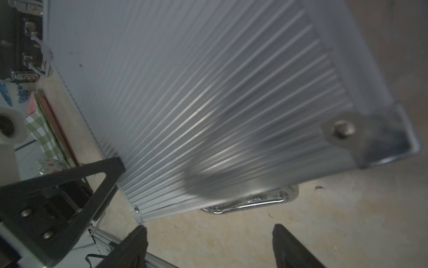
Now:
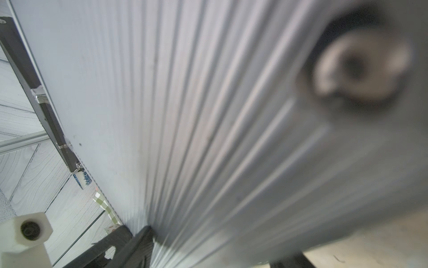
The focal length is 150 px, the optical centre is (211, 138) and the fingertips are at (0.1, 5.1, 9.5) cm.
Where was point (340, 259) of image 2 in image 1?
[271, 215]
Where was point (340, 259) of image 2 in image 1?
[271, 215]
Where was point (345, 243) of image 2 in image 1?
[278, 206]
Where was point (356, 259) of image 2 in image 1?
[281, 215]
